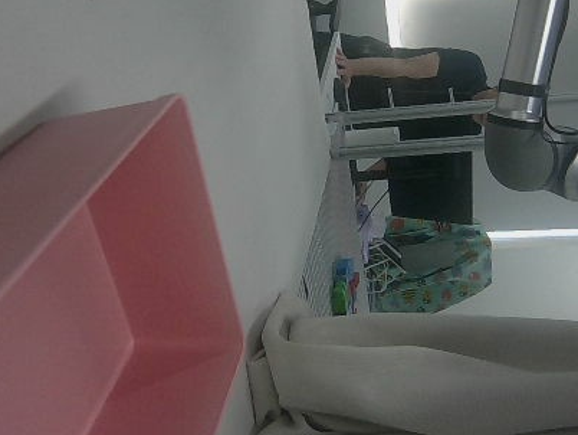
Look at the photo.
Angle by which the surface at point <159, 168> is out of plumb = 2°
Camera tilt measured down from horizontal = 13°
